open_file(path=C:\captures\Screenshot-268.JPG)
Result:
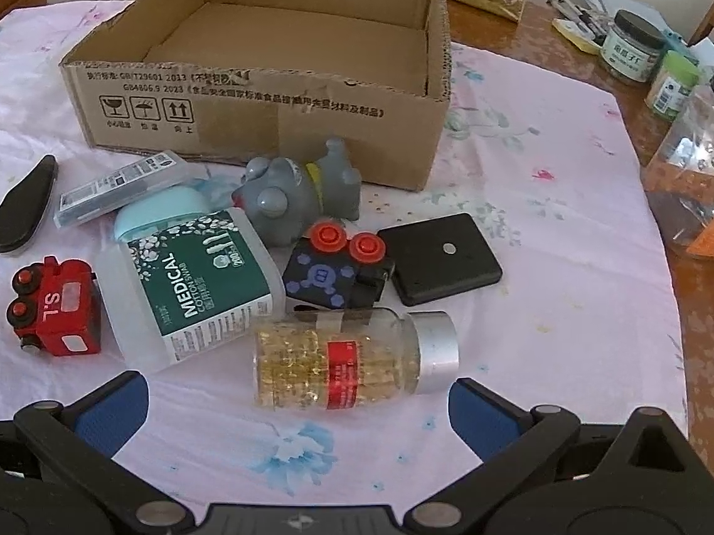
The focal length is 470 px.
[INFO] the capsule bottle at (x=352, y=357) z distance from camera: 7.6 inches.
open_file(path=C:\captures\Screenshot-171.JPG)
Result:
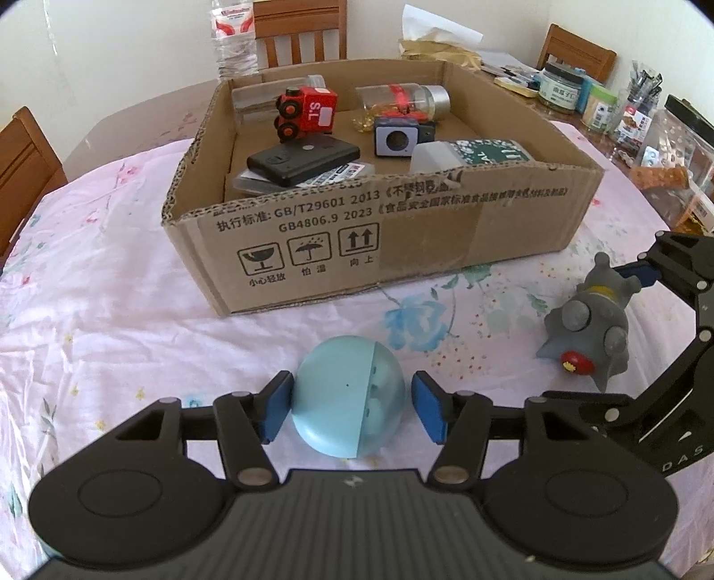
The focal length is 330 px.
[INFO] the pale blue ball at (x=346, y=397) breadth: 2.0 inches.
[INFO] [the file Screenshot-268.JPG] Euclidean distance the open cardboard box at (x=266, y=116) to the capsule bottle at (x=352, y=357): 6.2 inches.
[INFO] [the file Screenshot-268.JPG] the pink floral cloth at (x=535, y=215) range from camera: 11.8 inches.
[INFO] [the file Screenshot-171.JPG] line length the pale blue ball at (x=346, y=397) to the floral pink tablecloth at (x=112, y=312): 6.8 inches.
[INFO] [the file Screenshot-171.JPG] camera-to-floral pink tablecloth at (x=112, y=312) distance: 7.2 inches.
